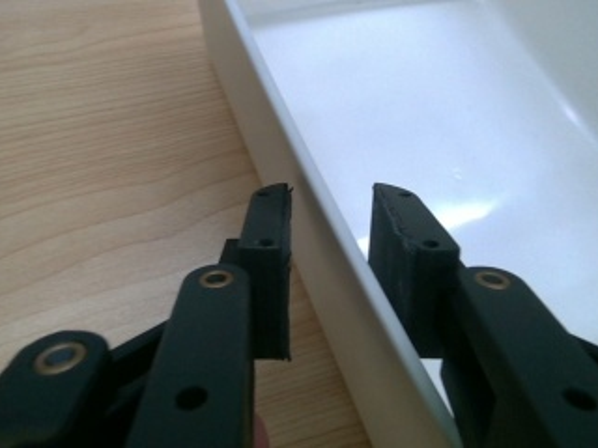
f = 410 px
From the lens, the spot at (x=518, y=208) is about 189mm away.
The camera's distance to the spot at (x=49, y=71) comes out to 190mm.
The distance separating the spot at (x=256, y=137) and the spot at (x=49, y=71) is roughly 116mm.
